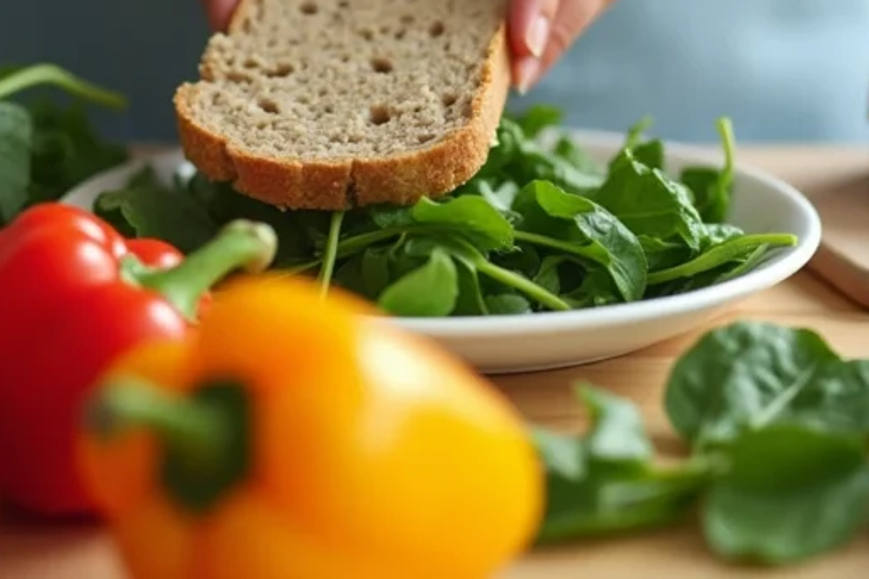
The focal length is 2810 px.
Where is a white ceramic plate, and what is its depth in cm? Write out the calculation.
Position in the image: (584, 325)
Edge pixels: (63, 199), (793, 272)
Span in the image = √((793 − 63)² + (272 − 199)²) = 734 px
Physical span ≈ 23.2 cm
Distance from the camera = focal length × physical span / span in the image = 2810 × 23.2 / 734 = 88.8 cm
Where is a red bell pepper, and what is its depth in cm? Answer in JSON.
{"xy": [55, 331], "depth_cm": 80.7}
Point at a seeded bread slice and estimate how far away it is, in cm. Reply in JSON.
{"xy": [367, 46], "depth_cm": 107.1}
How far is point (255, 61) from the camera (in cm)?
106.6
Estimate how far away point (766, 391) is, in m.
0.86
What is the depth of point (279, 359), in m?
0.73
